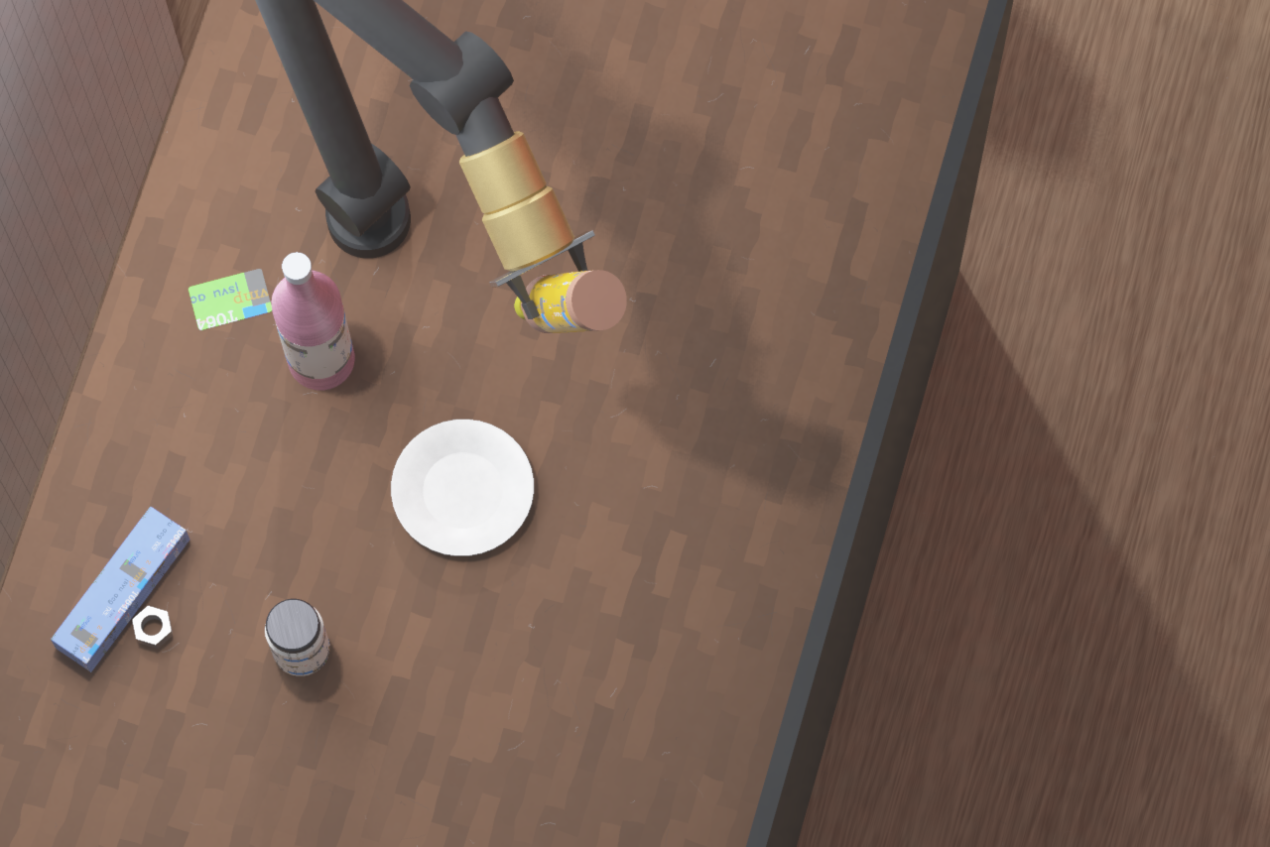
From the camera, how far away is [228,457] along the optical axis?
4.352 m

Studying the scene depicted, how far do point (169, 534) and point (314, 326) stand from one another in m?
0.298

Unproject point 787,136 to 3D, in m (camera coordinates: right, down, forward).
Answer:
(0.175, -0.331, 4.465)

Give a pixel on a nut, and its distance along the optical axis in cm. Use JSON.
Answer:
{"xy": [147, 617], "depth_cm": 428.1}

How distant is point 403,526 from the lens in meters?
4.308

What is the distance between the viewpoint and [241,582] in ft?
14.130

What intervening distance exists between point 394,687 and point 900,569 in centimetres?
118.0

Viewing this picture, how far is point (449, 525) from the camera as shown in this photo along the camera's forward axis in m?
4.321

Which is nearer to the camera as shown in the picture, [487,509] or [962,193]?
[487,509]

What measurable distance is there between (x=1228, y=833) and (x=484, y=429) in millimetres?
1359

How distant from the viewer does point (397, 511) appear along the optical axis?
431.3 centimetres

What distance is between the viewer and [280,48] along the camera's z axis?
402.0 cm

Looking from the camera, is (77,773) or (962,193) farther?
(962,193)

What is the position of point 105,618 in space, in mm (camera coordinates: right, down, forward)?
(-581, 214, 4256)

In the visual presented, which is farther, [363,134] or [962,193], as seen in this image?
[962,193]

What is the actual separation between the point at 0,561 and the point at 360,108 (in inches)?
42.70

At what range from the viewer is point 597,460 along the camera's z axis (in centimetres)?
434.6

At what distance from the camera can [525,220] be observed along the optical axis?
397.0 cm
